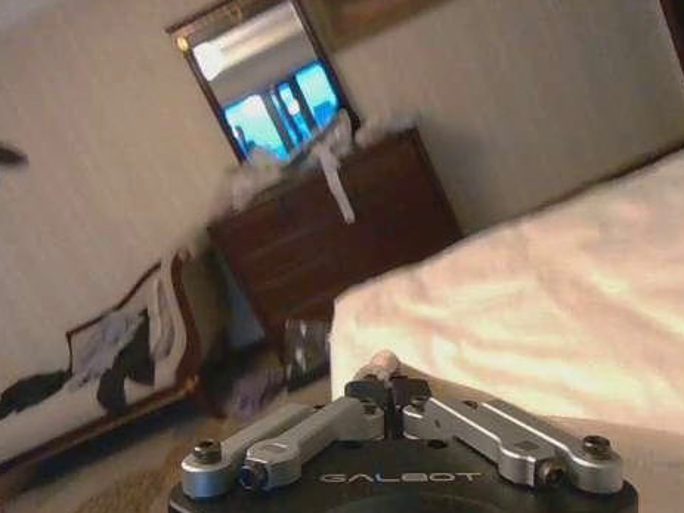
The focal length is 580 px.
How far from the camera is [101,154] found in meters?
3.371

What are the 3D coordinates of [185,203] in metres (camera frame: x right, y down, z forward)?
(-0.925, -0.313, 3.442)

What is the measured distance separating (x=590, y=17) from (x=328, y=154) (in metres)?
1.744

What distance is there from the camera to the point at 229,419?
286.7 centimetres

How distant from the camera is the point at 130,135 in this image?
3.351 meters

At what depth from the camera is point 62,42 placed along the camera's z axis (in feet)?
10.610

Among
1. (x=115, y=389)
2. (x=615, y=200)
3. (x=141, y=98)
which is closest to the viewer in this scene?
(x=615, y=200)

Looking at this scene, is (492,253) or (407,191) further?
(407,191)

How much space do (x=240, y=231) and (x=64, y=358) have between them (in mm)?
1577

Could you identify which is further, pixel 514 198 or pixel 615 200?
pixel 514 198

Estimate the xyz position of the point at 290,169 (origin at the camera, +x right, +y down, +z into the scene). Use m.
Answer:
(-0.268, -0.448, 3.003)

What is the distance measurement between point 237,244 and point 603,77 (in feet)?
7.544

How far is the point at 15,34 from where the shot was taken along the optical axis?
10.563ft

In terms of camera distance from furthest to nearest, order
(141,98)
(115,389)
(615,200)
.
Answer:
(141,98)
(115,389)
(615,200)

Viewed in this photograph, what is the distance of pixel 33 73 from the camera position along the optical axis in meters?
3.267

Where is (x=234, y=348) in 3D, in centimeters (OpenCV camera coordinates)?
(-67.2, 57.0, 362.6)

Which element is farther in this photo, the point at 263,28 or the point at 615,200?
the point at 263,28

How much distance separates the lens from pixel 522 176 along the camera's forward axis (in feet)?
11.321

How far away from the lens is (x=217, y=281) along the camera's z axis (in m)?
3.244

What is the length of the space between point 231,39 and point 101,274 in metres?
1.588

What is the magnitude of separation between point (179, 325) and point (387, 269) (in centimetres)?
107.6

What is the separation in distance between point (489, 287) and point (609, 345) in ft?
1.367

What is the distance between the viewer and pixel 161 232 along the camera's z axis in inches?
136.93
